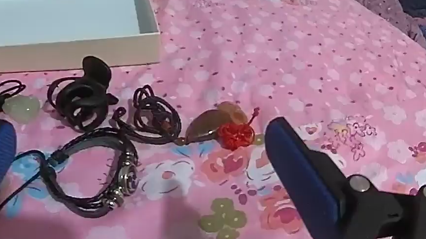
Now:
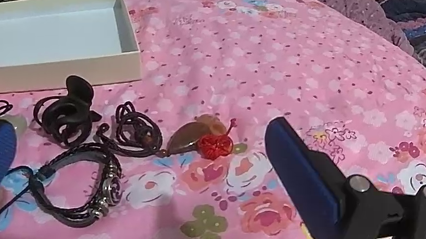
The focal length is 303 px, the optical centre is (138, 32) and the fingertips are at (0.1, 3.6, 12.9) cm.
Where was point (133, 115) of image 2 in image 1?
[152, 99]
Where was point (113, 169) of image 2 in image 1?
[129, 156]
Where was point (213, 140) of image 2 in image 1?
[233, 129]
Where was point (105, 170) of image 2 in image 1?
[121, 157]
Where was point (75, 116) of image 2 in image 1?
[91, 99]
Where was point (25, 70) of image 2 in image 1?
[40, 49]
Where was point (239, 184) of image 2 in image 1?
[260, 177]
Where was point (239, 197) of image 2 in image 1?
[259, 191]
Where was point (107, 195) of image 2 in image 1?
[122, 184]
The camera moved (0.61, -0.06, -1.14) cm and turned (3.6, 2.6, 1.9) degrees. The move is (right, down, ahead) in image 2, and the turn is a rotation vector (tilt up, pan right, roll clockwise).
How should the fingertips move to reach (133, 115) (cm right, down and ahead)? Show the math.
Match in image 1: (152, 99)
Lens distortion: small
With the camera's turn undone = (152, 99) rotated by (-3.6, -2.6, -1.9) degrees = (141, 119)
Parallax in x = 141 − 133 = 8 px, too small to triangulate
Estimated depth ≈ 23.4 cm
Right of the camera ≈ -0.4 cm
Down from the camera ≈ 6.6 cm
From the fingertips = (right, down, depth) − fingertips = (-0.4, 6.6, 23.4) − (0.1, 3.6, 12.9) = (-0.5, 3.0, 10.5) cm
Would closing now pinch that exact spot? no
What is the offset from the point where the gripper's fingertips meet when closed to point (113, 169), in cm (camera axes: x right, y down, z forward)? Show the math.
Match in image 1: (129, 156)
Lens distortion: too large to triangulate
Estimated depth ≈ 19.1 cm
Right of the camera ≈ -1.7 cm
Down from the camera ≈ 9.4 cm
From the fingertips = (right, down, depth) − fingertips = (-1.7, 9.4, 19.1) − (0.1, 3.6, 12.9) = (-1.8, 5.8, 6.2) cm
Would closing now pinch that exact spot? no
